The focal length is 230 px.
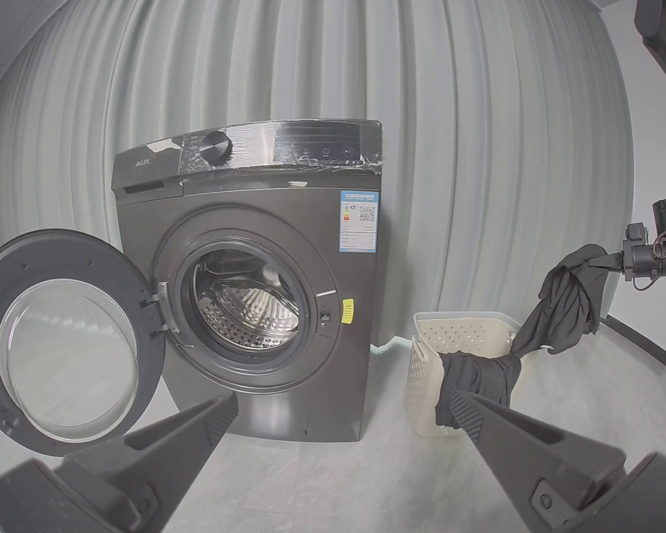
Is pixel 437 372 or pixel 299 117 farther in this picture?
pixel 299 117

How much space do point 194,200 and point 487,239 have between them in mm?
1203

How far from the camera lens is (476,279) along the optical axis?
1.050 m

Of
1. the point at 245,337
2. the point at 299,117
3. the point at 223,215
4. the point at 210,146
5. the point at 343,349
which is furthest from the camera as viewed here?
the point at 299,117

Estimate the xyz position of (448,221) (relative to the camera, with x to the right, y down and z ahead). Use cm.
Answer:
(50.8, -20.5, 92.3)

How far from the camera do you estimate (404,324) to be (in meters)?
1.130

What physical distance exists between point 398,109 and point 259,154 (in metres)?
0.723

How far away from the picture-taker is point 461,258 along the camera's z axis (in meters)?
0.994

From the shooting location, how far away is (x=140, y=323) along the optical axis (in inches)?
15.57

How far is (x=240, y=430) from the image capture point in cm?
57.7

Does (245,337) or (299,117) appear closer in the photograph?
(245,337)

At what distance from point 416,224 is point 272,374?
0.857 metres

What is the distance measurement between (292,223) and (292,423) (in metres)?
0.544

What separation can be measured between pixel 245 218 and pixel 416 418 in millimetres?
750

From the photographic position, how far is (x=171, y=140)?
366mm

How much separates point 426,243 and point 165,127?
1298 mm

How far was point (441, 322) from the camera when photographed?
2.381 feet

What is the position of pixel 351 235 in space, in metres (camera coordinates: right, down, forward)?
(0.033, -0.057, 0.411)

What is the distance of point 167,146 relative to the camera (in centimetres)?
36.7

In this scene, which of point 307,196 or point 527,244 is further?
point 527,244

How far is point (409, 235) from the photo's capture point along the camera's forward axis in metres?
1.026

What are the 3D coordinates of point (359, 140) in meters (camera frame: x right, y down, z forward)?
(0.044, -0.219, 0.363)

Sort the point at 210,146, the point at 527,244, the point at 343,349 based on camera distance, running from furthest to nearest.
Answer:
the point at 527,244 → the point at 343,349 → the point at 210,146
